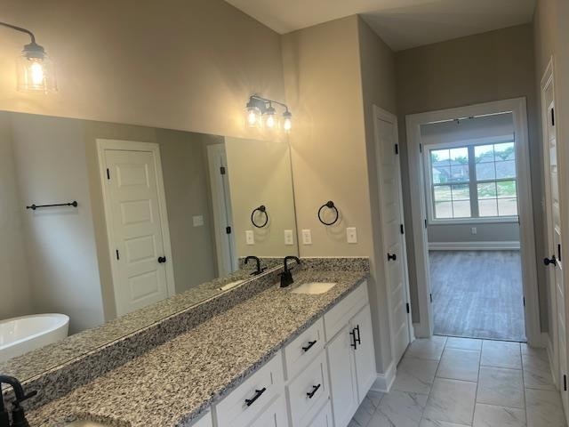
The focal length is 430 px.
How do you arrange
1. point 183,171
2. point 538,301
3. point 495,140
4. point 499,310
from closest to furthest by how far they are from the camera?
point 183,171 → point 538,301 → point 499,310 → point 495,140

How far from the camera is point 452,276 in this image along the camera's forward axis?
20.7 feet

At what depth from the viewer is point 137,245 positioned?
190 centimetres

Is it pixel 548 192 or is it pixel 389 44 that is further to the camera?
pixel 389 44

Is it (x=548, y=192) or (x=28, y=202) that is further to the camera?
(x=548, y=192)

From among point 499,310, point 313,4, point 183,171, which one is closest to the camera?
point 183,171

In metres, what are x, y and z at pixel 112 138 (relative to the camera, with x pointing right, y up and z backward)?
(-0.73, 0.32, -1.80)

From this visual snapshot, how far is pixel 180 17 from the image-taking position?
2.21 meters

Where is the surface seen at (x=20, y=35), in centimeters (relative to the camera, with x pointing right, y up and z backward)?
(-90, 61, -146)

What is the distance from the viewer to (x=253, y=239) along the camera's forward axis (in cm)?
282

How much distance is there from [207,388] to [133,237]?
774 millimetres

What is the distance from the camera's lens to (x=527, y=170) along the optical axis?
11.4 feet

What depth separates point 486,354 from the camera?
352 cm

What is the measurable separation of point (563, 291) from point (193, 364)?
193 cm

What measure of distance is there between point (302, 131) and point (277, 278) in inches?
43.4

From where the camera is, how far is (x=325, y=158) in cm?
310

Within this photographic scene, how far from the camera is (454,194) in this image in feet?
27.8

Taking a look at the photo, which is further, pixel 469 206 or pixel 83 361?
pixel 469 206

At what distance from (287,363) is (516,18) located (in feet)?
10.3

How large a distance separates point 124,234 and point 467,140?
762 cm

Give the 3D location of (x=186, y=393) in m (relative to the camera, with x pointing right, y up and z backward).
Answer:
(-0.32, -0.59, -1.40)

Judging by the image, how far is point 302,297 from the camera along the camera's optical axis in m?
2.48

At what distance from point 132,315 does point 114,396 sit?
0.48m
